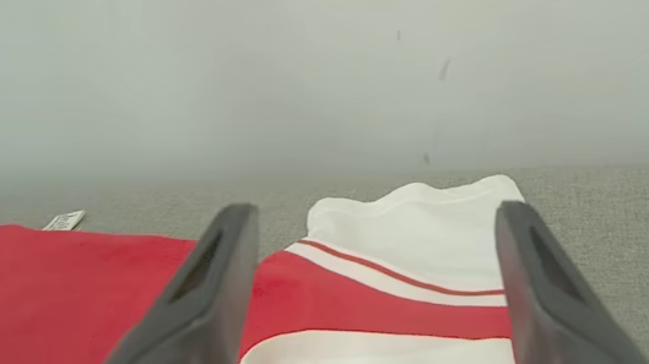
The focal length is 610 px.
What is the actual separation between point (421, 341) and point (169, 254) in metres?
0.163

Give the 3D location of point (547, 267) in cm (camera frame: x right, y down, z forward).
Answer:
(3.4, 1.3, 9.0)

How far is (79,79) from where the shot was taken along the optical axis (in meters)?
0.574

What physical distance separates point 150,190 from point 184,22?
0.486ft

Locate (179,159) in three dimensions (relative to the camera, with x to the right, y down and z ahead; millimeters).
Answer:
(-141, -22, 610)

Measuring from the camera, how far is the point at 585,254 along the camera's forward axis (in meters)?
0.283

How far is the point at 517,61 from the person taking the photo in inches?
17.52

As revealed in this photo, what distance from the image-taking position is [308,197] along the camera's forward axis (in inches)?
15.31

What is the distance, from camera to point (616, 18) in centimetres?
40.2

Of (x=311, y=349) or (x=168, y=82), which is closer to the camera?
(x=311, y=349)

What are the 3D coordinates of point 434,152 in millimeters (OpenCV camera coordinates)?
(98, -26, 523)

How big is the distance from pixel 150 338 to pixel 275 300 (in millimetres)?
222

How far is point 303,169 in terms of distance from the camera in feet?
1.894

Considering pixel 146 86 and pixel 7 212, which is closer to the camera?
pixel 7 212

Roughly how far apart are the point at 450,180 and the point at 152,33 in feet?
0.959

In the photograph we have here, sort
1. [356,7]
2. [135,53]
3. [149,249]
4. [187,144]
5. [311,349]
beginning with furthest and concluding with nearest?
[187,144] → [135,53] → [356,7] → [149,249] → [311,349]

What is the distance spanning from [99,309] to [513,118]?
0.331 meters

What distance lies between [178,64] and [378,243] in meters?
0.296

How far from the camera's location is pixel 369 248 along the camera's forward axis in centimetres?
31.5

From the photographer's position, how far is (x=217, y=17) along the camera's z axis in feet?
1.612

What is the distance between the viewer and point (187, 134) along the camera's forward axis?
1.919ft

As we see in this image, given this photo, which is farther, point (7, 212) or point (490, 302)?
point (7, 212)

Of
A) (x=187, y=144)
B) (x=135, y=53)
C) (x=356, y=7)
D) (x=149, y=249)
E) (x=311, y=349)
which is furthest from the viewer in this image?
(x=187, y=144)
